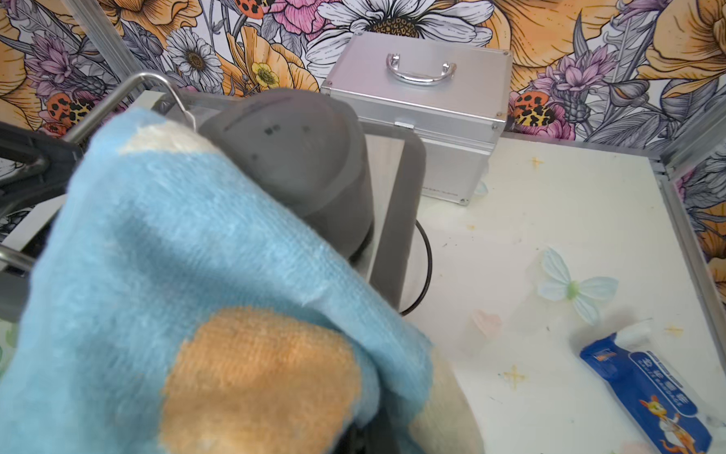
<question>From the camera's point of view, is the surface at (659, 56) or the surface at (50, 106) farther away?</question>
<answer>The surface at (50, 106)</answer>
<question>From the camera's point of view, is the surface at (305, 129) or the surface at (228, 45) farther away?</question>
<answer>The surface at (228, 45)</answer>
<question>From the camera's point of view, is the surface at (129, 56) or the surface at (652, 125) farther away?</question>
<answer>The surface at (129, 56)</answer>
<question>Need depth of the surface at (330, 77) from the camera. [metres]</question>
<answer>Approximately 0.415 m</answer>
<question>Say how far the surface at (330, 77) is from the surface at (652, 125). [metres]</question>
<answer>Approximately 0.605 m</answer>
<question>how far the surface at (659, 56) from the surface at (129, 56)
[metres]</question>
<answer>Approximately 1.043 m</answer>
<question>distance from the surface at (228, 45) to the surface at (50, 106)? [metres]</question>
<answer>Approximately 0.366 m</answer>
